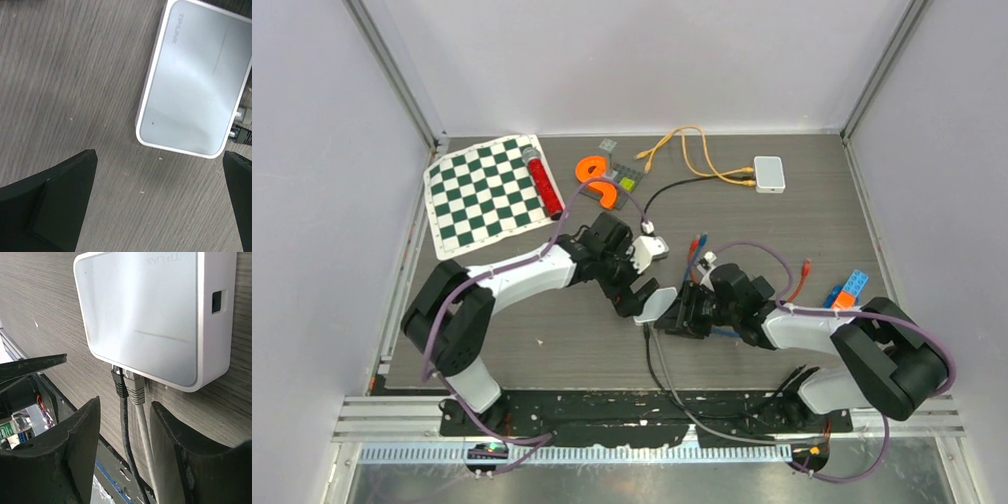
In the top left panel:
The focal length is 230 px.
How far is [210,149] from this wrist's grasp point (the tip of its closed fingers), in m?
0.046

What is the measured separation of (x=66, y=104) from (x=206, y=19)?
0.384ft

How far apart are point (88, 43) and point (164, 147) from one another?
0.304 feet

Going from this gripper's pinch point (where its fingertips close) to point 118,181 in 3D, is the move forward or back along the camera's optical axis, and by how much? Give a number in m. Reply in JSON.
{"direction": "forward", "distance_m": 0.049}

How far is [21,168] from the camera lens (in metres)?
0.193

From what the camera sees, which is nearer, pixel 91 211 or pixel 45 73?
pixel 45 73

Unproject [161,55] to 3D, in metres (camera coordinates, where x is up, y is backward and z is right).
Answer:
(0.047, -0.148, 0.024)

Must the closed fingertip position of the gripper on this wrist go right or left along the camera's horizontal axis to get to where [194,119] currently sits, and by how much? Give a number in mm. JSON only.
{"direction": "right", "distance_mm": 28}

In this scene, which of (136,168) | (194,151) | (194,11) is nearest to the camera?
(194,11)

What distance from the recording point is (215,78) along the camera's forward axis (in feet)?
0.496

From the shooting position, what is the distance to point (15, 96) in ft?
0.587

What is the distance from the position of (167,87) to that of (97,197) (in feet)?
0.368

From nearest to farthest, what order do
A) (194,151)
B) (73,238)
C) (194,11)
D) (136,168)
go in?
(73,238)
(194,11)
(194,151)
(136,168)

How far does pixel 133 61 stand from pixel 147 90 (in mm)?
30

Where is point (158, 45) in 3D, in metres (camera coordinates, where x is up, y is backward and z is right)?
(0.053, -0.148, 0.022)

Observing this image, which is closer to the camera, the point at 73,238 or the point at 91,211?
the point at 73,238

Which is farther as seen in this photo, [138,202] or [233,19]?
[138,202]

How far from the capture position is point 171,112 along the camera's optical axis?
158mm

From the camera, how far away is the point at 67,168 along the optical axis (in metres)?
0.112

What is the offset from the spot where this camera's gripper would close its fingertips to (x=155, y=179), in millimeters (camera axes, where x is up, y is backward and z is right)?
(-28, -48, 5)

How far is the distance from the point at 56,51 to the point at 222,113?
0.417 feet

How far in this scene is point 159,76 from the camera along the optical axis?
152 mm

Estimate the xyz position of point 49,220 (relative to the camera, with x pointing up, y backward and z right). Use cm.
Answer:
(-3.7, -9.4, -2.9)

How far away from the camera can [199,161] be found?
0.629 ft

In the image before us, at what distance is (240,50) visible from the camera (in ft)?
0.481

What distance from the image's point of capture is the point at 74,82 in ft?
0.577

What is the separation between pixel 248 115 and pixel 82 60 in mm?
141
